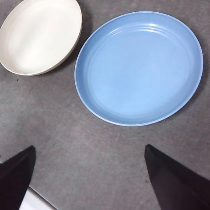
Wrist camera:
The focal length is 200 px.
**Question:** Can the hand, opened 10 inches, get around the blue plate at (x=139, y=67)?
**Answer:** yes

**Question:** How far off is the white plate at (x=39, y=35) from whoever took this picture, in inches? Digits only.
**Answer:** 16.6

